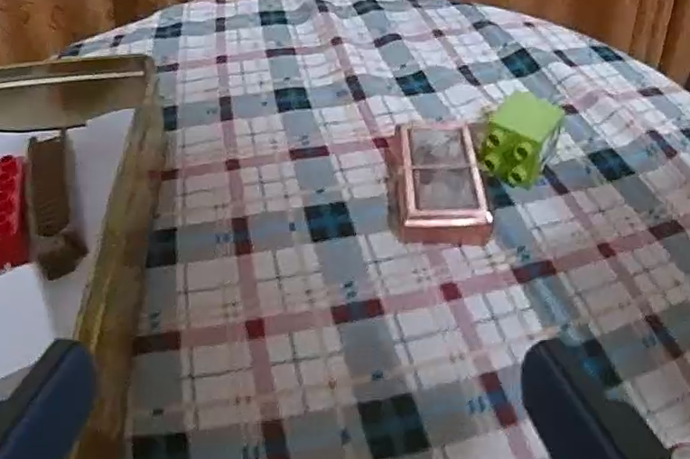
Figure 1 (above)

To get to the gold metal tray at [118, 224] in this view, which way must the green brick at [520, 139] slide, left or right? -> left
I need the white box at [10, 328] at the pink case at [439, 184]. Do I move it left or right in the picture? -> right
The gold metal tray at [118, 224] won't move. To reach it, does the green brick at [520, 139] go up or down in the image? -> down
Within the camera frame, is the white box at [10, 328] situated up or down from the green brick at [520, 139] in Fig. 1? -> down
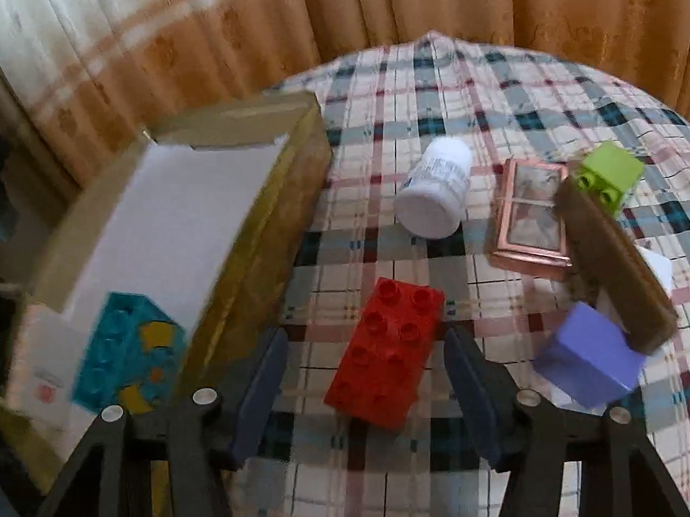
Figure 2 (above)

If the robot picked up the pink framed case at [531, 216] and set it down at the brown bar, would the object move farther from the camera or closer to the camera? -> closer
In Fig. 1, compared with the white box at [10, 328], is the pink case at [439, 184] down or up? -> up
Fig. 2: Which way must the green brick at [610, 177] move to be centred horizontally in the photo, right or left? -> left
